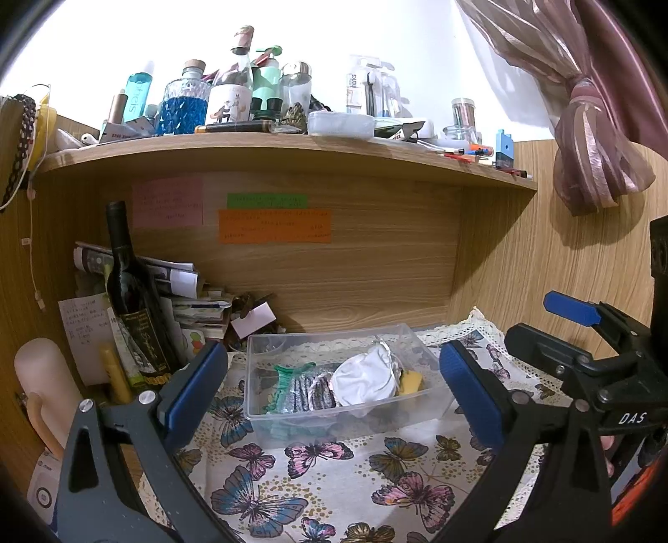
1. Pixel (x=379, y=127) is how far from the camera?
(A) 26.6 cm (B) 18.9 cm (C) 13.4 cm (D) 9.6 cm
A
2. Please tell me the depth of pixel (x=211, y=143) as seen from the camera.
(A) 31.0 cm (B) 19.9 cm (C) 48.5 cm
B
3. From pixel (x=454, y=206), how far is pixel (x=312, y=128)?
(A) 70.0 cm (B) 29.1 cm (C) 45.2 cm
C
